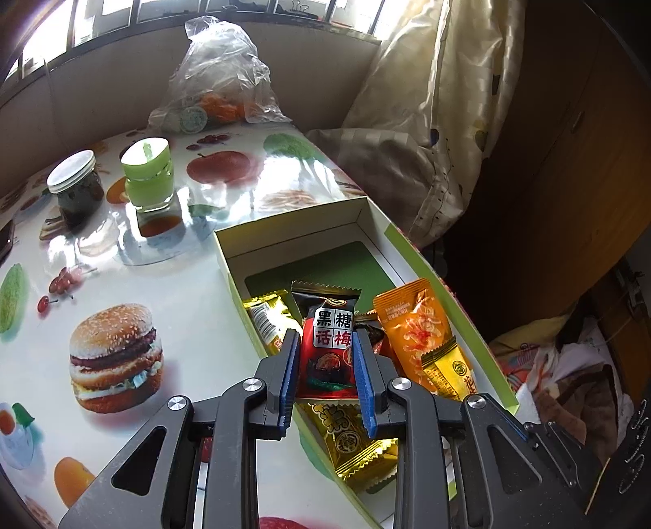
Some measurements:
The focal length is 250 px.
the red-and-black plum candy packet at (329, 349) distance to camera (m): 0.11
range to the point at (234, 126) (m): 0.35
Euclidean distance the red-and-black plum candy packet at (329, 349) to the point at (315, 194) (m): 0.21
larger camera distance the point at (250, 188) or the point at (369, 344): point at (250, 188)
